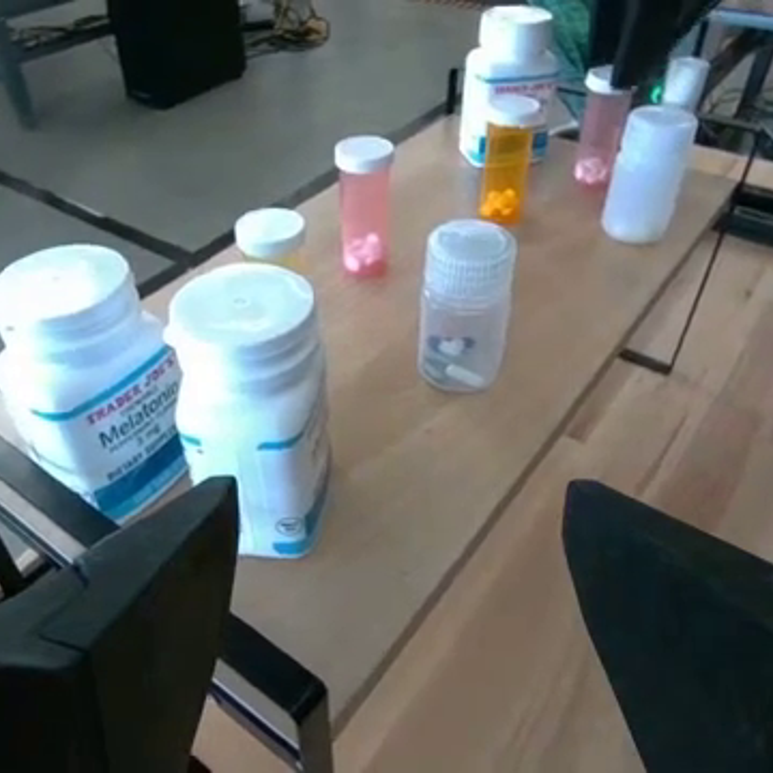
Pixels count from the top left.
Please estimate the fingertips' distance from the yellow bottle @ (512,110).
It measures 12 in.
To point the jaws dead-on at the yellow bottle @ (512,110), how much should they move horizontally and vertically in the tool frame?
It's 3 in to the right and 3 in up in the gripper's frame.
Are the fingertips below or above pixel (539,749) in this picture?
In the picture, the fingertips are above pixel (539,749).
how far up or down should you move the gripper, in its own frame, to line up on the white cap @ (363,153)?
The gripper's vertical error to the white cap @ (363,153), expressed in its own frame, is 2 in up.
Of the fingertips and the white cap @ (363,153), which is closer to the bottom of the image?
The fingertips are nearer the bottom of the image than the white cap @ (363,153).
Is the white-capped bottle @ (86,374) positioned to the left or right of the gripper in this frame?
Looks like left.
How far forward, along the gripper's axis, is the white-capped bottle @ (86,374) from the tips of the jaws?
4 in from the fingertips.
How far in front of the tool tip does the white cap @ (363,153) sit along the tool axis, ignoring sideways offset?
Roughly 9 in.
